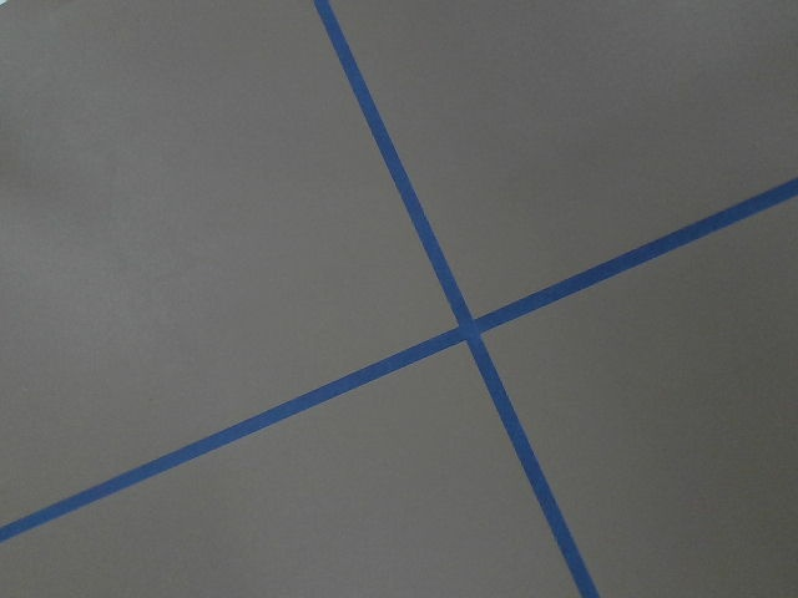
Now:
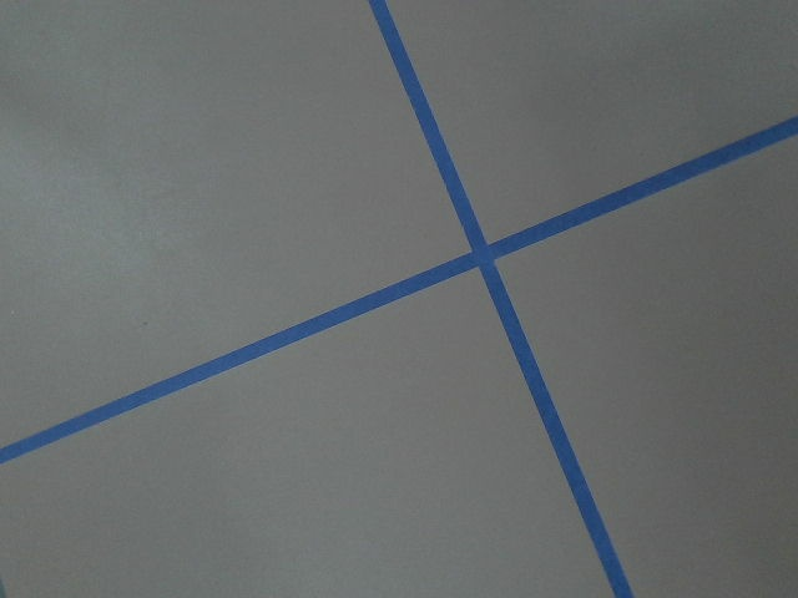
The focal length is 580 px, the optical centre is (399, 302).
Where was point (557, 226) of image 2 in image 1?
[539, 300]
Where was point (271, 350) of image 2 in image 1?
[270, 424]
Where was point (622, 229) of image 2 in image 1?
[600, 303]
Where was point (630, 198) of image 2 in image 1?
[606, 273]
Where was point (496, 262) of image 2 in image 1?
[482, 336]
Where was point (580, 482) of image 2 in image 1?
[570, 548]
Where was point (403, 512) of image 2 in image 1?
[400, 580]
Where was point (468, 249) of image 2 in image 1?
[455, 324]
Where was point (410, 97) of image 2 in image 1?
[397, 182]
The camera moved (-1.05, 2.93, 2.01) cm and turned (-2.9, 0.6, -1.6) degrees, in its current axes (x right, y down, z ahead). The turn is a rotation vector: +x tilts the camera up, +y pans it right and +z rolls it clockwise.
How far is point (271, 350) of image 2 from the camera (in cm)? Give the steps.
Match in image 1: (270, 424)
Lens distortion: small
Corrected for the turn = (270, 424) rotated by (2.9, -0.6, 1.6) degrees = (262, 390)
Shift in y = 390 − 350 = 40 px
Pixels from centre = 390 − 302 = 88 px
Depth = (focal length × move down − pixels from centre × move ahead) / shift = (580 × 2.93 − 88 × 2.01) / 40 = (1699.4 − 176.88) / 40 = 1522.52 / 40 = 38.1 cm
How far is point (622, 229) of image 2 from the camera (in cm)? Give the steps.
Match in image 1: (600, 303)
Lens distortion: small
Corrected for the turn = (600, 303) rotated by (2.9, -0.6, 1.6) degrees = (594, 279)
Shift in y = 279 − 229 = 50 px
Pixels from centre = 279 − 302 = -23 px
Depth = (focal length × move down − pixels from centre × move ahead) / shift = (580 × 2.93 − (-23) × 2.01) / 50 = (1699.4 − (-46.23)) / 50 = 1745.63 / 50 = 34.9 cm
